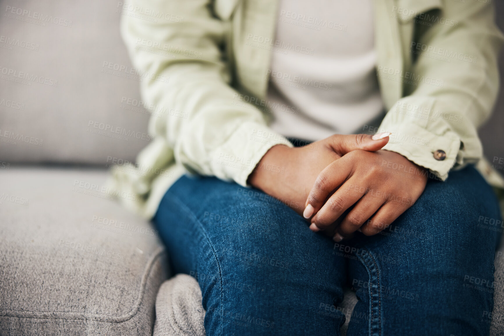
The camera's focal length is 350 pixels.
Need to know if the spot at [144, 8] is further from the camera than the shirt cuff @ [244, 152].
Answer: yes
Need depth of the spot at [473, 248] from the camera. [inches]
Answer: 17 in
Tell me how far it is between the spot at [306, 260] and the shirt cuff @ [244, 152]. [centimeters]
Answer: 17 cm
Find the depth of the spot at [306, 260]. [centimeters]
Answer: 44 cm
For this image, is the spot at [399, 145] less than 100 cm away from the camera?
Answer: yes
